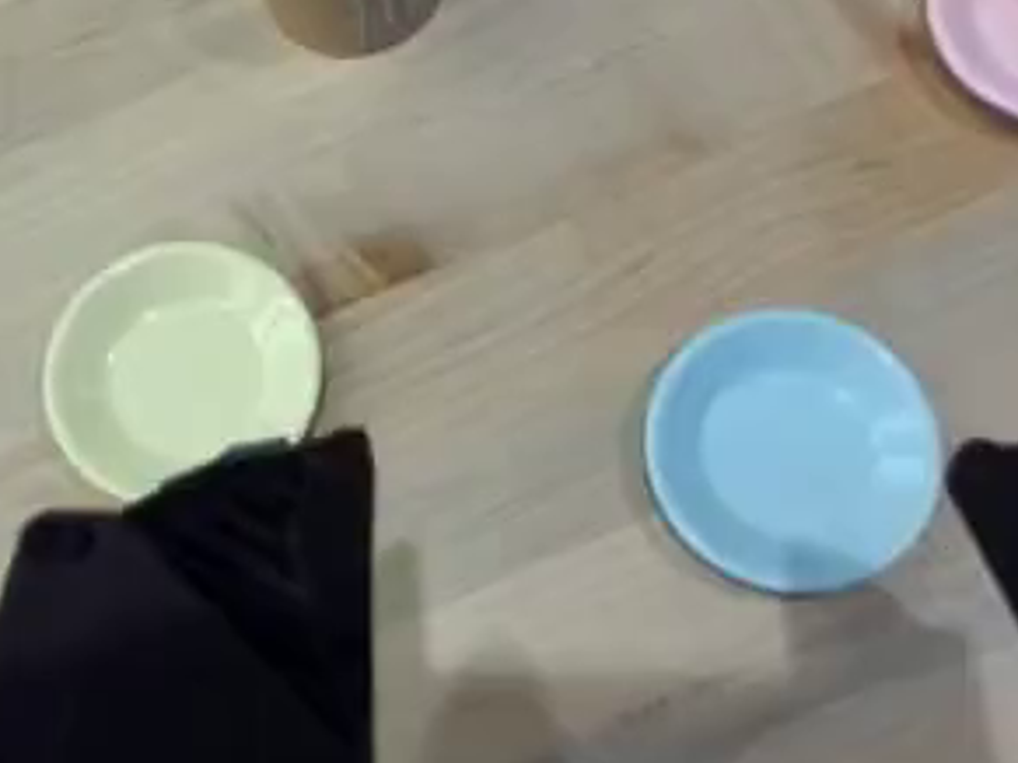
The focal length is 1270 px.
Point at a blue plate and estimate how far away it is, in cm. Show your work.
Pixel: (792, 449)
Opposite edges: (792, 309), (792, 593)
Size in the image = 593 − 309 = 284 px
Physical size ≈ 7.9 cm
Distance from the camera = focal length × physical size / size in the image = 1270 × 7.9 / 284 = 35.3 cm
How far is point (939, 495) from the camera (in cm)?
35.2
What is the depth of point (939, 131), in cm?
38.2
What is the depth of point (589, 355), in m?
0.37
